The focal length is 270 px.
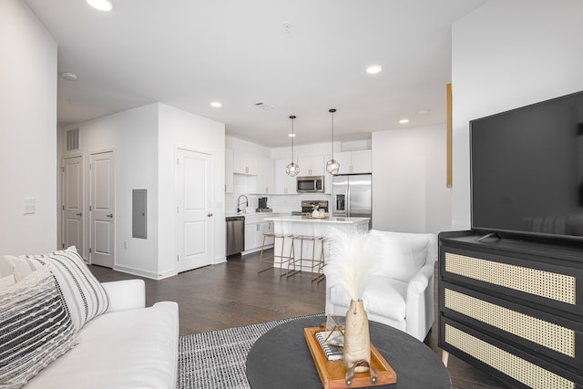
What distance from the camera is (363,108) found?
14.7 feet

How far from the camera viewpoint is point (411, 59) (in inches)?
115

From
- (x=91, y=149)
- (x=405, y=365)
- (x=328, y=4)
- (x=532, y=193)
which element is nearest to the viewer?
(x=405, y=365)

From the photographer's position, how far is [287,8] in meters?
2.13

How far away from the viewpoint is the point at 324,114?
478 centimetres

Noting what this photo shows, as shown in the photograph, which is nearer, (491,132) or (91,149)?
(491,132)

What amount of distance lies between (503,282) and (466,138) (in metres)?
1.20

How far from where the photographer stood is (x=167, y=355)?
4.44 feet

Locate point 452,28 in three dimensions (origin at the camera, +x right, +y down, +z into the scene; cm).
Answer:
(137, -141, 233)

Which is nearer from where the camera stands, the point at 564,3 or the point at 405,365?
the point at 405,365

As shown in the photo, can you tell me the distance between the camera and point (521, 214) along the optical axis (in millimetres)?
1642

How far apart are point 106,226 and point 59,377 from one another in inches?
175

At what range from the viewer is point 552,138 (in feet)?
4.93

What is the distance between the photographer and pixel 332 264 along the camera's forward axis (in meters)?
1.05

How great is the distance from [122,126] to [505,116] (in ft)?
16.9

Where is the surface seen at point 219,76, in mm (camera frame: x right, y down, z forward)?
(-876, -1433, 3318)

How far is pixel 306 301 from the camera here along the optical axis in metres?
3.23

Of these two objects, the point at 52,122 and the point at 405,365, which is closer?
the point at 405,365

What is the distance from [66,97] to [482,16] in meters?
5.09

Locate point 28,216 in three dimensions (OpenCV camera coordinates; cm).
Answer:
(-202, 17, 211)

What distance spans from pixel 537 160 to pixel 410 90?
2.50m

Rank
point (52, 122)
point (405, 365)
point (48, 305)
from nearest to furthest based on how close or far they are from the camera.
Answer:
point (405, 365) → point (48, 305) → point (52, 122)

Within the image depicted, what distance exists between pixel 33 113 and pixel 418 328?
3.41 metres
